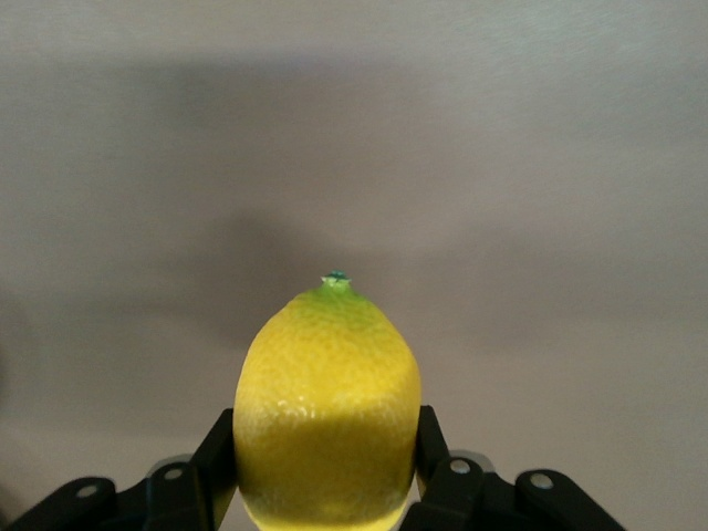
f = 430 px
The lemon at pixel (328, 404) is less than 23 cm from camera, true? Yes.
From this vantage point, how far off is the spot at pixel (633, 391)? 28.2 cm.
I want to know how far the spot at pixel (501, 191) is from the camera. 22.8 cm.
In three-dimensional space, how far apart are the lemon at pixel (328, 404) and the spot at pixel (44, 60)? 22.4 cm.
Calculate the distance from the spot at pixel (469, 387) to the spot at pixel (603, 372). 8.6 cm.
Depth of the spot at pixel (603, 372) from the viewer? 27.6 cm.
